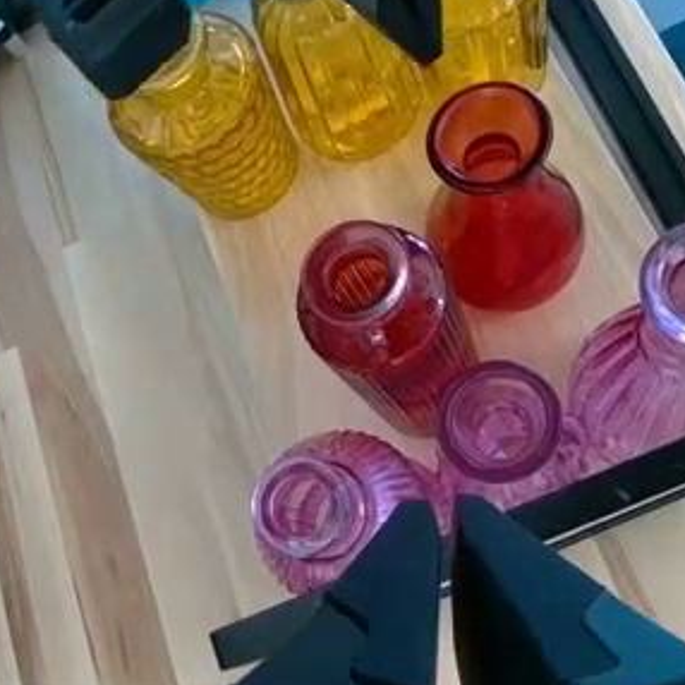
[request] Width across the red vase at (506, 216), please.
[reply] I'd say 5.7 centimeters.
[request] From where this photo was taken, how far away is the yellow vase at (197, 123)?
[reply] The yellow vase at (197, 123) sits about 32.5 centimeters away.
